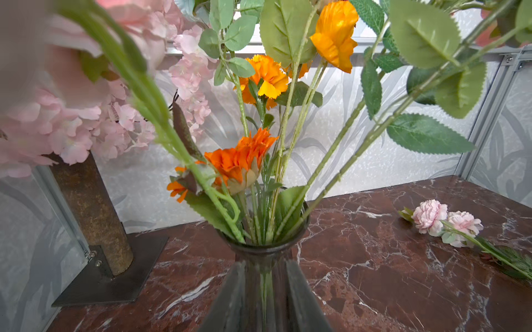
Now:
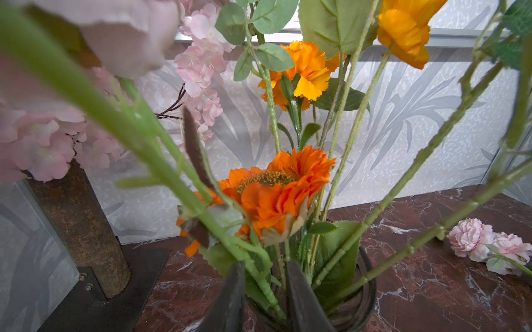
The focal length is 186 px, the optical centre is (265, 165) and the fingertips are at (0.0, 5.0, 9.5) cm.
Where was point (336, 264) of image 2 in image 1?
[289, 217]
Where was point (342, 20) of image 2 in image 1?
[291, 39]
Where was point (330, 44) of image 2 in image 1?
[285, 56]
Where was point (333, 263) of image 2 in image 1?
[287, 217]
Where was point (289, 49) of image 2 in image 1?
[252, 61]
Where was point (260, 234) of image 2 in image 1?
[226, 184]
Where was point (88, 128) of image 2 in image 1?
[101, 125]
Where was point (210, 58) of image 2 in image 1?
[197, 68]
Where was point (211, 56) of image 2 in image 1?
[198, 66]
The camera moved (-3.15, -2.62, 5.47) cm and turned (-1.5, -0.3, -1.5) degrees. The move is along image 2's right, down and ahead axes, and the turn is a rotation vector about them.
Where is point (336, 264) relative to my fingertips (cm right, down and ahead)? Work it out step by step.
In image 1: (289, 217)
Lens distortion: small
Corrected for the turn = (289, 217) rotated by (1.5, 0.3, 1.5) degrees = (289, 212)
Parallax in y = 212 − 264 = -52 px
Pixels from centre = 212 − 165 = 47 px
Depth = (focal length × move down − pixels from centre × move ahead) ÷ parallax = (186 × (-2.62) − 47 × 5.47) ÷ (-52) = (-487.32 − 257.09) ÷ (-52) = -744.41 ÷ (-52) = 14.3 cm
Right of the camera ≈ 5.5 cm
Down from the camera ≈ 7.1 cm
Offset = (right, down, depth) − fingertips = (5.5, 7.1, 14.3) − (0.0, 5.0, 9.5) = (5.5, 2.1, 4.8) cm
Is that point where the fingertips would close? no
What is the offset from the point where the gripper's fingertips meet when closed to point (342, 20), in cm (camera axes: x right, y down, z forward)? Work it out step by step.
In image 1: (291, 39)
Lens distortion: small
Corrected for the turn = (291, 39) rotated by (1.5, 0.3, 1.5) degrees = (296, 32)
Parallax in x = 296 − 342 = -46 px
Pixels from centre = 296 − 265 = 31 px
Depth = (focal length × move right − pixels from centre × move ahead) ÷ parallax = (186 × (-3.15) − 31 × 5.47) ÷ (-46) = (-585.9 − 169.57) ÷ (-46) = -755.47 ÷ (-46) = 16.4 cm
Right of the camera ≈ 6.8 cm
Down from the camera ≈ -11.9 cm
Offset = (right, down, depth) − fingertips = (6.8, -11.9, 16.4) − (0.0, 5.0, 9.5) = (6.8, -16.9, 6.9) cm
Is that point where the fingertips would close? no
